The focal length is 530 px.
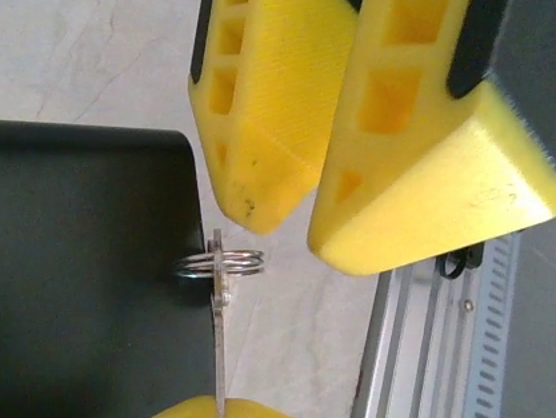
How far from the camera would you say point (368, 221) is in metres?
0.08

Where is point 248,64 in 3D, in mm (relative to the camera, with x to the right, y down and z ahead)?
(-6, -29, 109)

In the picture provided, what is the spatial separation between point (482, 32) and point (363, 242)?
3.5cm

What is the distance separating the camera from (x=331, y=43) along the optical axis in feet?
0.39

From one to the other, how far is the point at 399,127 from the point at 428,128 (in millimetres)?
15

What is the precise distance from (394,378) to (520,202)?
12.92 inches

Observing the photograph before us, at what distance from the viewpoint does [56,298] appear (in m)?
0.11

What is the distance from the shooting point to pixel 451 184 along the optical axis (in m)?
0.08

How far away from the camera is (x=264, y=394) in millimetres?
325

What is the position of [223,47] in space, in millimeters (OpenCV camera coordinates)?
(-12, -36, 118)

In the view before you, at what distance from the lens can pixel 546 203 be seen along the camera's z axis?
3.28 inches

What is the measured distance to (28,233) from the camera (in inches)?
4.35

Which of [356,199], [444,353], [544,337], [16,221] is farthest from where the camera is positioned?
[544,337]

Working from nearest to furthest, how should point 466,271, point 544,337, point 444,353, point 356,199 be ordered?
point 356,199 → point 444,353 → point 466,271 → point 544,337

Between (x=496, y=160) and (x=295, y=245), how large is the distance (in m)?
0.29

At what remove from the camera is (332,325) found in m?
0.36

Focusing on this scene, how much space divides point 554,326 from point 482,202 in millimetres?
472

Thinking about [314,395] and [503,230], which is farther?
[314,395]

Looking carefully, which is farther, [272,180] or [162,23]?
[162,23]

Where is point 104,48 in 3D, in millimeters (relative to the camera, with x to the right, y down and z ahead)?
(-108, -100, 320)

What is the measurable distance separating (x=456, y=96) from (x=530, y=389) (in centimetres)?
45.9

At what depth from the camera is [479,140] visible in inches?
2.80
